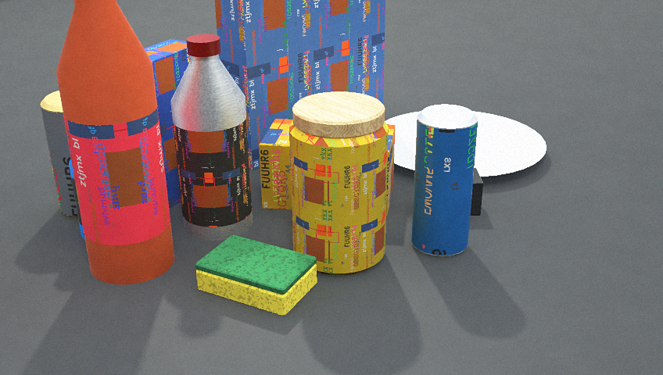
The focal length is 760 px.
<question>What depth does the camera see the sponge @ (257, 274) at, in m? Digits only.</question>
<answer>0.630</answer>
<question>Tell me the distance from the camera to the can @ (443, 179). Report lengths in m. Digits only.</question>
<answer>0.665</answer>
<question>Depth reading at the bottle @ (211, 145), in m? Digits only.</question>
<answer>0.692</answer>
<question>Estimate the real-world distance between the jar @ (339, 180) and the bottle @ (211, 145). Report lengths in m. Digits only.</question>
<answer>0.136</answer>
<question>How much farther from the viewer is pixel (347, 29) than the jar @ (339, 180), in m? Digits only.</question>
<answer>0.283</answer>
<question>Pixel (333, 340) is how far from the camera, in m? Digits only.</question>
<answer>0.594</answer>
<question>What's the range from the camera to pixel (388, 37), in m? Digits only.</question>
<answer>1.411</answer>
